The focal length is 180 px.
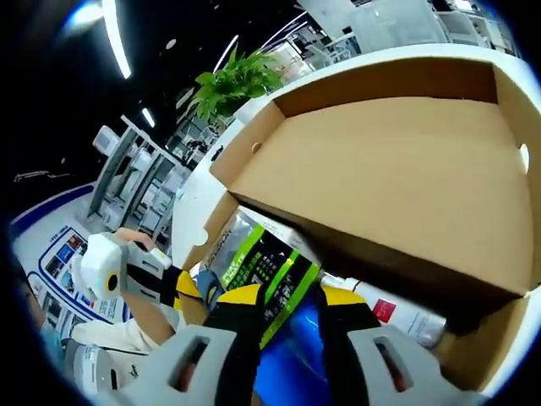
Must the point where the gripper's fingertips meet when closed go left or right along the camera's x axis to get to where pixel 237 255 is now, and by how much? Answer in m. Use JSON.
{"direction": "left", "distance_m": 0.061}

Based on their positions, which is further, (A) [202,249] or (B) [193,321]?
(A) [202,249]

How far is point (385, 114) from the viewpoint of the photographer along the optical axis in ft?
0.405

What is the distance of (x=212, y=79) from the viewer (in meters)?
0.464

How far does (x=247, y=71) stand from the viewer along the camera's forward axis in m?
0.461

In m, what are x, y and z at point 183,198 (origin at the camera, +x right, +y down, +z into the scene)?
(-0.709, -0.056, 1.096)

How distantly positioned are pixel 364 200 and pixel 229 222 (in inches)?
7.20

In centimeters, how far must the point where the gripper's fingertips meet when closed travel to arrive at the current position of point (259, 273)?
3.6

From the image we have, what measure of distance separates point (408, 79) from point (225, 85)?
57.8 cm

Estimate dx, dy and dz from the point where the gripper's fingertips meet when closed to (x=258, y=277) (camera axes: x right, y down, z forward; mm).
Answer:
(-34, 4, 14)

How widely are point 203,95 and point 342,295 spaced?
2.252 ft

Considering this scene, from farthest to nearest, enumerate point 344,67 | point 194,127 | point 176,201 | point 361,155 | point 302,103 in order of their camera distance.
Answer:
point 194,127 > point 176,201 > point 344,67 > point 302,103 > point 361,155

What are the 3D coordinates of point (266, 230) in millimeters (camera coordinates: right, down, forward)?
(-17, 23, 168)

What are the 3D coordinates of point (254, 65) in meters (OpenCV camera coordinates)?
(-0.103, -0.471, 0.452)

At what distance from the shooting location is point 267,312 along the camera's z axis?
0.118 metres

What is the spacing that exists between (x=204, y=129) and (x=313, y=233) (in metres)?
5.941

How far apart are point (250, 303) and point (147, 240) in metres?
0.208

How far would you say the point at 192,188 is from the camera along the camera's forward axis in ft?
3.352

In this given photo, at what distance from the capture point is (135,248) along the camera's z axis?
161mm

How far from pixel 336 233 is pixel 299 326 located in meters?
0.071

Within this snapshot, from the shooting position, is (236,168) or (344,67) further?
(344,67)

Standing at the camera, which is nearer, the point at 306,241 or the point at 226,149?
the point at 306,241

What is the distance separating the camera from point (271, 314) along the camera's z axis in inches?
4.58

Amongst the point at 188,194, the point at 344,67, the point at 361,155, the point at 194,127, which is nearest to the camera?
the point at 361,155

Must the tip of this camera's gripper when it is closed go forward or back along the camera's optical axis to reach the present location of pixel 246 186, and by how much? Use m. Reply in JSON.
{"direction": "forward", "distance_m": 0.066}

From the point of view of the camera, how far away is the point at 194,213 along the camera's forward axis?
0.646 m

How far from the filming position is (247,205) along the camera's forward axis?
0.738ft
